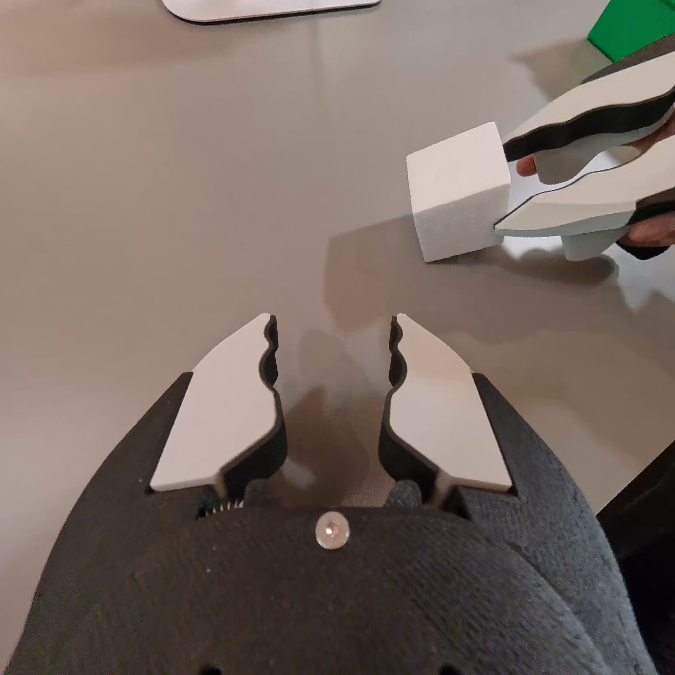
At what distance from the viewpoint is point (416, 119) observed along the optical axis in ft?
0.825

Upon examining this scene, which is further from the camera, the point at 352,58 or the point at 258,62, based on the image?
the point at 352,58

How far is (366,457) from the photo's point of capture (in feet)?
0.505

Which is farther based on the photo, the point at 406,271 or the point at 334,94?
the point at 334,94

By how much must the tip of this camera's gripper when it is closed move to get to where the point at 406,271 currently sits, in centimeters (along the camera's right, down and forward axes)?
(5.0, -3.6, 5.3)

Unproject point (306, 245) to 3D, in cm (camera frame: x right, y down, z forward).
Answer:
(-2.1, -6.3, 19.3)

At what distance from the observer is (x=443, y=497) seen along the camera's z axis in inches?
2.53

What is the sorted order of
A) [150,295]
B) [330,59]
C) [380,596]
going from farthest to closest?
[330,59]
[150,295]
[380,596]

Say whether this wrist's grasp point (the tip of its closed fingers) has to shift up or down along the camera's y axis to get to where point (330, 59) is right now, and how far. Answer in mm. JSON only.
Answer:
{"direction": "up", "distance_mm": 247}

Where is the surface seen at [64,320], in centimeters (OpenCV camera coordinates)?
(-14.9, -0.9, 15.4)

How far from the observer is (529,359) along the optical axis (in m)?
0.188

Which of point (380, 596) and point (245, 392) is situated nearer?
point (380, 596)

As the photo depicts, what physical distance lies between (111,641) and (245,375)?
59mm

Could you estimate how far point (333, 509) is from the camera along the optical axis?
0.053 meters

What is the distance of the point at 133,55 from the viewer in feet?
0.746

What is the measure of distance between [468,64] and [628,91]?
21.4cm

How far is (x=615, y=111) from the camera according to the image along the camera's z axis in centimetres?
14.7

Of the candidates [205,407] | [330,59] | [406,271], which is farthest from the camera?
[330,59]

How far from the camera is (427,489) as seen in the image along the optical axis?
6.7 centimetres

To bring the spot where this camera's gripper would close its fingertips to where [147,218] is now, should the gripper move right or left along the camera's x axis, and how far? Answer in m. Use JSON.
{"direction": "left", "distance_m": 0.121}

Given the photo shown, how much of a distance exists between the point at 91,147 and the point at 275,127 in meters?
0.128

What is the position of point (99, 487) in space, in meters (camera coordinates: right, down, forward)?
(-0.050, 0.032, 0.060)

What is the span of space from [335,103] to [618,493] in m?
0.350

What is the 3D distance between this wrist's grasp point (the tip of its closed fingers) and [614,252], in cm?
25.0

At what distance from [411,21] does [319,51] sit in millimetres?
126

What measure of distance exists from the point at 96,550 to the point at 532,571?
75 mm

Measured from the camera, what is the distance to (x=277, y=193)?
0.667ft
